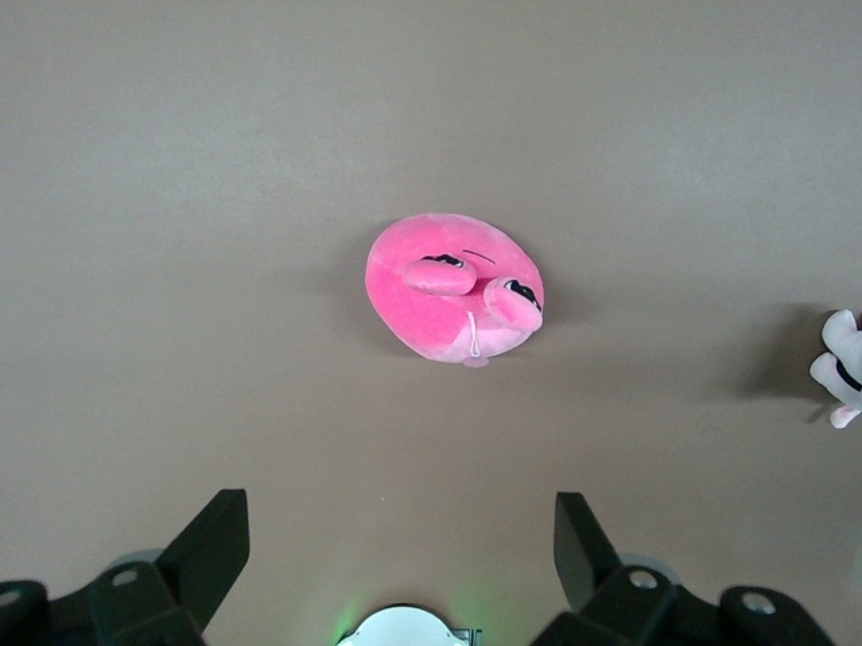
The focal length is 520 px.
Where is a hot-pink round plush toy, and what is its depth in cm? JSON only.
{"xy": [453, 285], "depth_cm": 42.7}
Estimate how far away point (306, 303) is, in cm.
61.8
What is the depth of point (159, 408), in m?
0.65
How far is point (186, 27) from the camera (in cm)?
55.5
